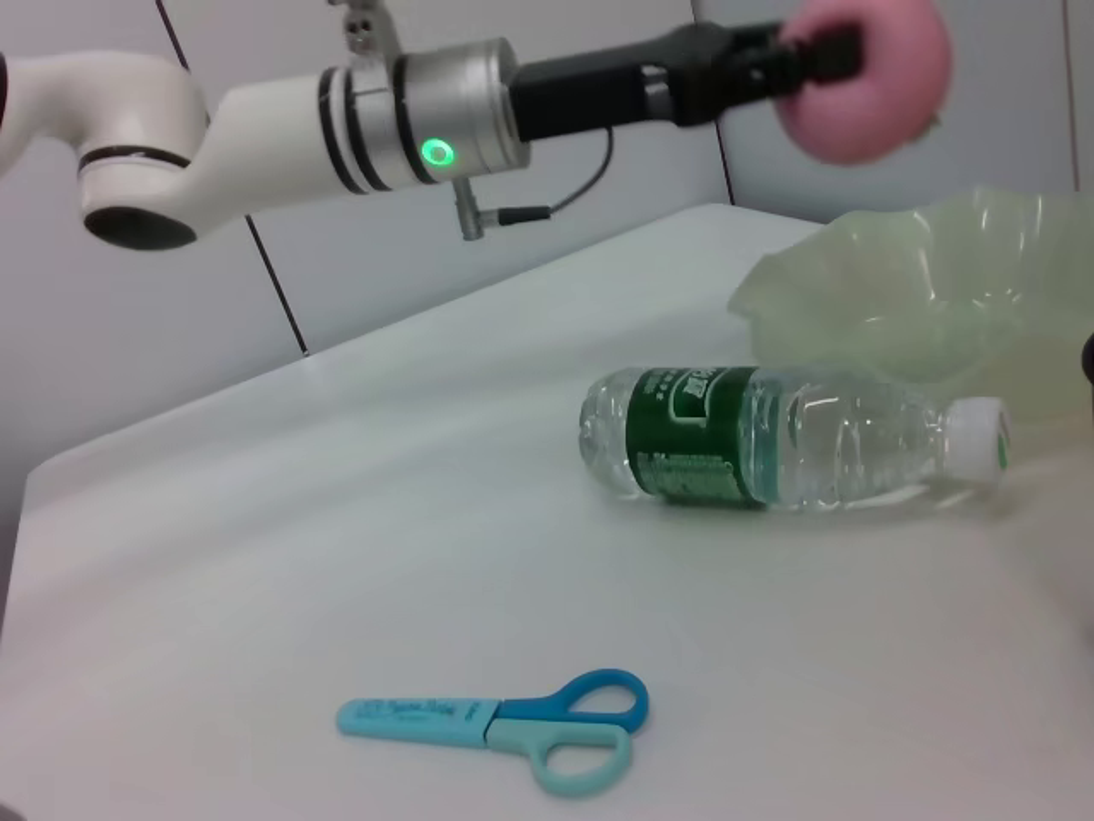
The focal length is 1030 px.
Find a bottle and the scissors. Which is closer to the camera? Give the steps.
Bottle: pixel (814, 437), depth ≈ 41.7 cm
Scissors: pixel (530, 727), depth ≈ 35.8 cm
Compare the depths: 35.8 < 41.7
Answer: scissors
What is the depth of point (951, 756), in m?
0.311
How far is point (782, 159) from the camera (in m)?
0.835
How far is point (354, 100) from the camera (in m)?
0.459
